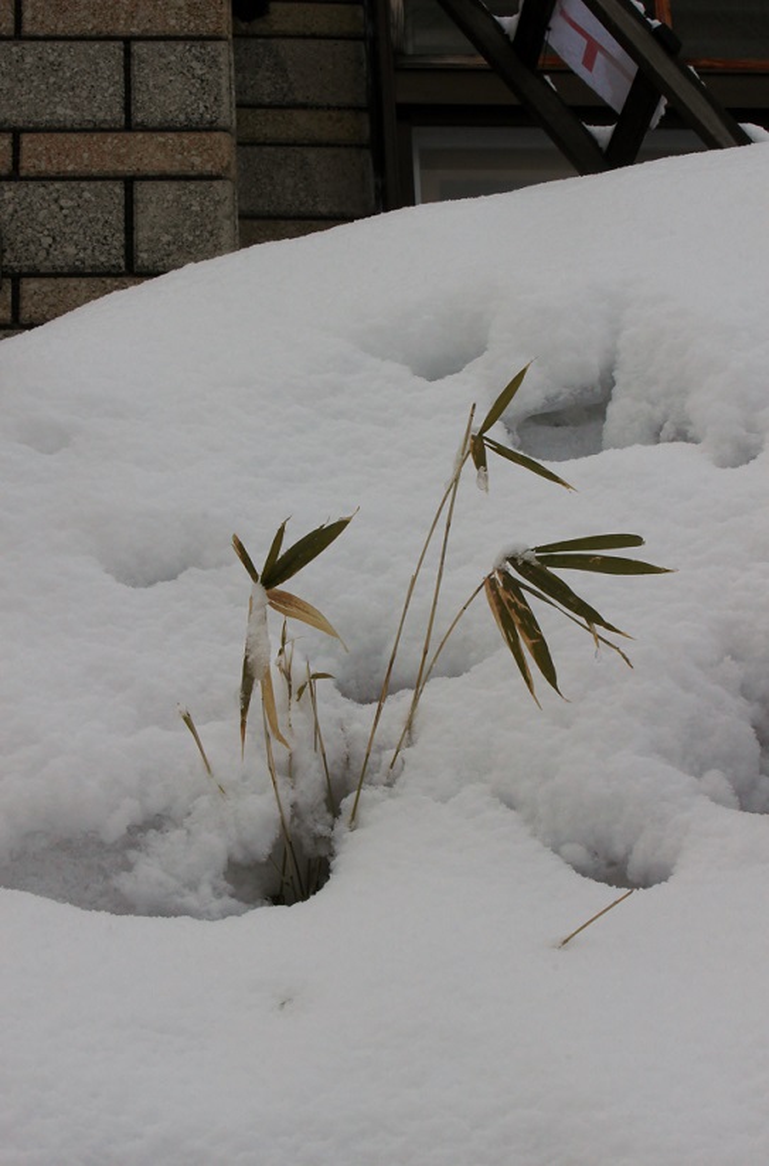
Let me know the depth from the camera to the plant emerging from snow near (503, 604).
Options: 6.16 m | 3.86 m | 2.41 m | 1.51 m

1.51 m

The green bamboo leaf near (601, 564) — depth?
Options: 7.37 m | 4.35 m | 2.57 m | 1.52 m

1.52 m

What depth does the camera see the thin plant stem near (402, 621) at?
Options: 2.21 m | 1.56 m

1.56 m

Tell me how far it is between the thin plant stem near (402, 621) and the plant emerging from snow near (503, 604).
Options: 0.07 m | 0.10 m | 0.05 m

0.10 m

